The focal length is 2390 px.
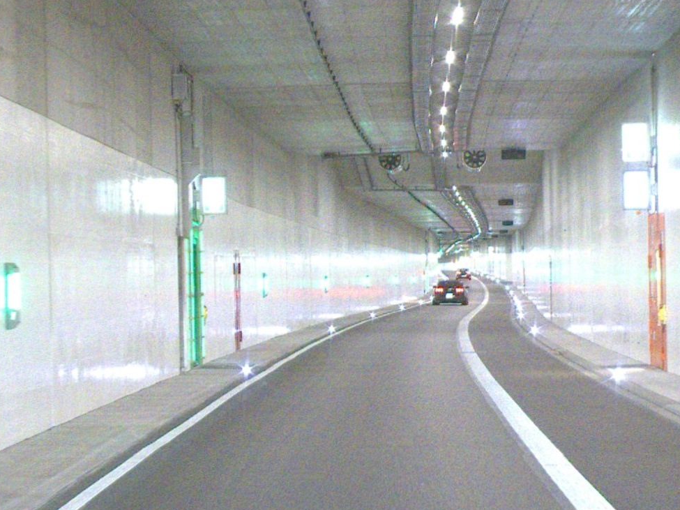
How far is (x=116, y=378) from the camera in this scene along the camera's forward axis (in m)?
27.2

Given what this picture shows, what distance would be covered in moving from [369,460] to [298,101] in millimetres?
24882

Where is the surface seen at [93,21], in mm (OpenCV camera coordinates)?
(-2606, -2447, 25398)

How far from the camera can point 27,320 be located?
20.7 meters

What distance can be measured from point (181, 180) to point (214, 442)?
1236 centimetres

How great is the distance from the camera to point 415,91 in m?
43.3

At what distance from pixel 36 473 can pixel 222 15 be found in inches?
502

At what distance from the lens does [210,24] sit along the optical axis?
104ft

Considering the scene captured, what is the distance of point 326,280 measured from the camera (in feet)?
232

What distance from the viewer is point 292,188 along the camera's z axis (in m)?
59.2

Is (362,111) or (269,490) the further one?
(362,111)

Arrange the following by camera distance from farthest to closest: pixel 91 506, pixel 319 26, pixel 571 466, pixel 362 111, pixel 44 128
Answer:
pixel 362 111 > pixel 319 26 > pixel 44 128 > pixel 571 466 > pixel 91 506

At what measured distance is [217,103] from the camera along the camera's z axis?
4029 cm

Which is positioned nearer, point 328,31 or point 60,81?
point 60,81

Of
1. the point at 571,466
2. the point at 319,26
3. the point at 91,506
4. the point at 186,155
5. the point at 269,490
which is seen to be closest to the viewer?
the point at 91,506

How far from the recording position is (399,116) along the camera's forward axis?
4970 centimetres

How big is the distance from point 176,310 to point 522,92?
12.1 metres

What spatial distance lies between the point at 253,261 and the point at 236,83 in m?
7.40

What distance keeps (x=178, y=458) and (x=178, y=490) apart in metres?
3.26

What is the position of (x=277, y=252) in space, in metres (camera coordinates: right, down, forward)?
(-1.41, -0.05, 53.61)

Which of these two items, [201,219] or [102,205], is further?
[201,219]

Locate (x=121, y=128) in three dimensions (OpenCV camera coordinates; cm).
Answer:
(-254, -146, 2789)

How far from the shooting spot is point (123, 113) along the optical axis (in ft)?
92.0
